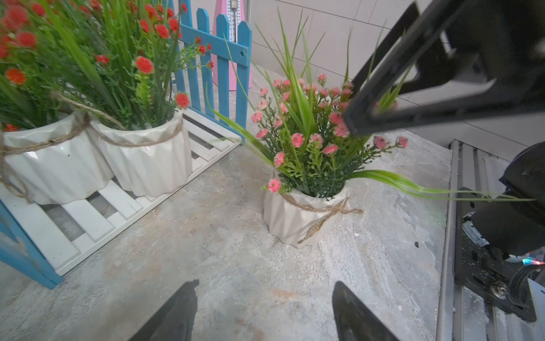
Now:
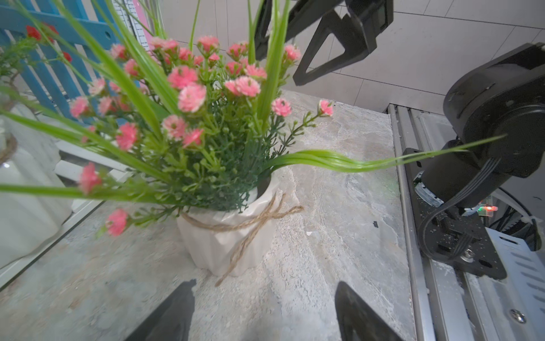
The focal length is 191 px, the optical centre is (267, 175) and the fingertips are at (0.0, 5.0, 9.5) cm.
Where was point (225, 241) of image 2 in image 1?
[305, 218]
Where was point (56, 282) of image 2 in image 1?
[180, 215]
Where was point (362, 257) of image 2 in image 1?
[399, 265]
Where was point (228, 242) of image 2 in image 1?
[307, 219]
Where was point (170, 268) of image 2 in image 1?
[251, 228]
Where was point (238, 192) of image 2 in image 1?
[323, 185]
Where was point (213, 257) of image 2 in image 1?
[290, 227]
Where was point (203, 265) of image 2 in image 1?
[277, 232]
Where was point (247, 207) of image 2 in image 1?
[332, 198]
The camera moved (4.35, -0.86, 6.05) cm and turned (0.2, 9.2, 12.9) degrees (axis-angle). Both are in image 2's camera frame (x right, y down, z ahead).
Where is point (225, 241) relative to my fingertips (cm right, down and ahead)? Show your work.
Match in image 1: (305, 218)
Lens distortion: small
Without the rotation = (305, 218) rotated by (-0.2, -9.2, -12.9) degrees = (283, 212)
Parallax in x = 283 - 225 = 58 px
Pixels from centre = 283 - 267 = 16 px
Depth = (focal length · move right - pixels from centre · move ahead) / parallax = (191 · 4.35 - 16 · 6.05) / 58 = (830.85 - 96.8) / 58 = 734.05 / 58 = 12.7 cm
Right of the camera ≈ -2.8 cm
Down from the camera ≈ 4.1 cm
Offset = (right, down, depth) - fingertips = (-2.8, 4.1, 12.7) - (0.0, 5.0, 9.5) = (-2.8, -0.9, 3.2) cm
Between the fingers? no
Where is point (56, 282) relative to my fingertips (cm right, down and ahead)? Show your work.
Match in image 1: (180, 215)
Lens distortion: small
Without the rotation = (180, 215) rotated by (-0.2, -9.2, -12.9) degrees = (153, 243)
Parallax in x = 153 - 56 = 97 px
Pixels from centre = 153 - 267 = -114 px
Depth = (focal length · move right - pixels from centre · move ahead) / parallax = (191 · 4.35 - (-114) · 6.05) / 97 = (830.85 - (-689.7)) / 97 = 1520.55 / 97 = 15.7 cm
Right of the camera ≈ -17.5 cm
Down from the camera ≈ 8.3 cm
Offset = (right, down, depth) - fingertips = (-17.5, 8.3, 15.7) - (0.0, 5.0, 9.5) = (-17.5, 3.3, 6.2) cm
Between the fingers? no
